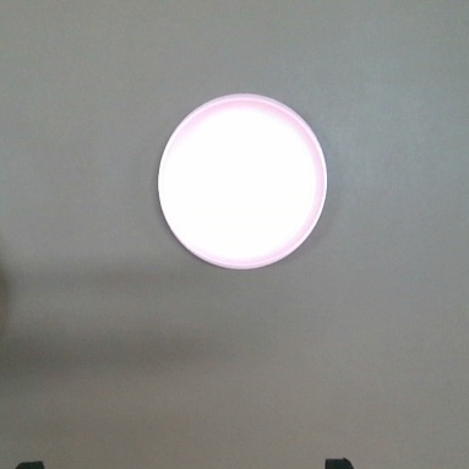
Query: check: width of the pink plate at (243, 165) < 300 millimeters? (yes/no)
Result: Yes
